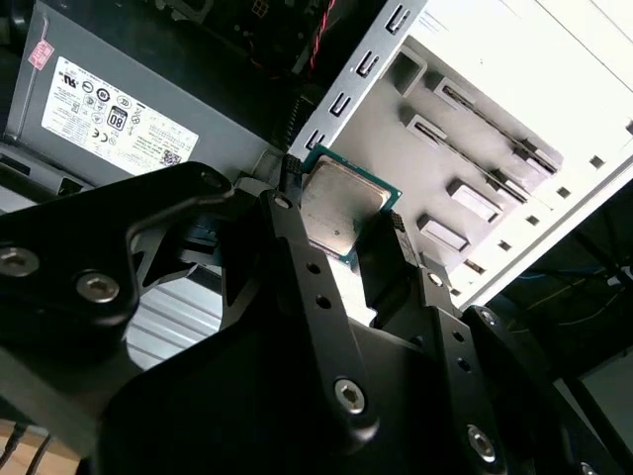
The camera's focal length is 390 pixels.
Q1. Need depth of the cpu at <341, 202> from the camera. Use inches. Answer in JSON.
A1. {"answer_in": 5.7}

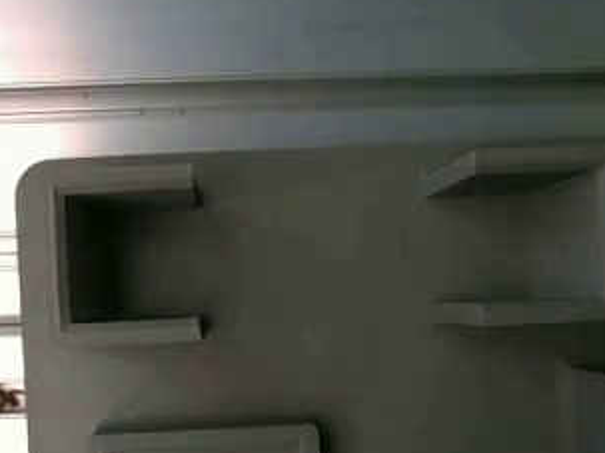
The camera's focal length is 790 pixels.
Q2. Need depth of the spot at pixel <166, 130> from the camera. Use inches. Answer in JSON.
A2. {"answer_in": 8.5}

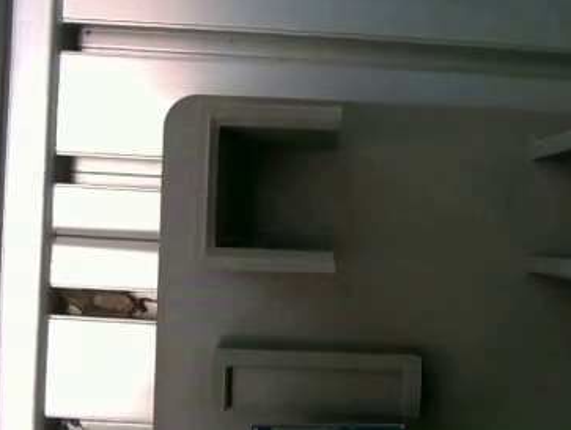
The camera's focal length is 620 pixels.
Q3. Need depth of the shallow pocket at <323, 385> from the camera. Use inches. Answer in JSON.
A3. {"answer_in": 6.8}

